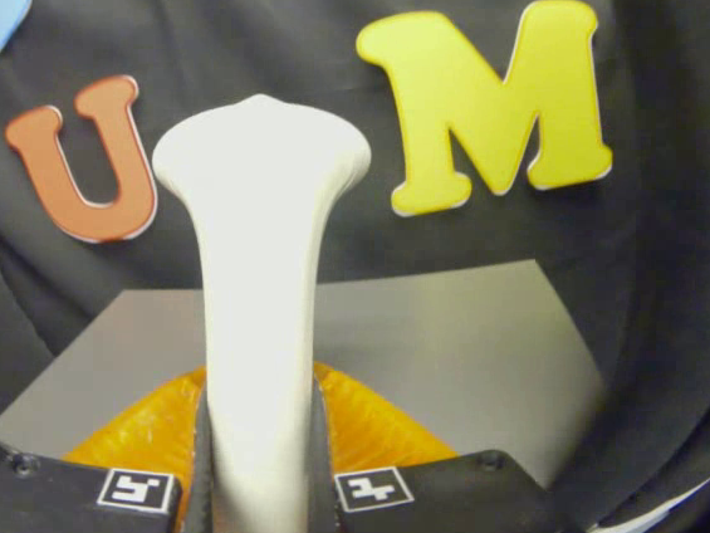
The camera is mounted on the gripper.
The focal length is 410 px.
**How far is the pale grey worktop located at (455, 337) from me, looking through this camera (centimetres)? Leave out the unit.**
35.6

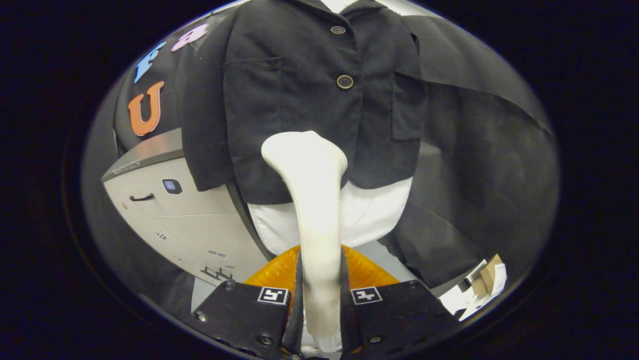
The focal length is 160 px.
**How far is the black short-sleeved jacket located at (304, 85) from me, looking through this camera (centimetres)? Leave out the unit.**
16.1

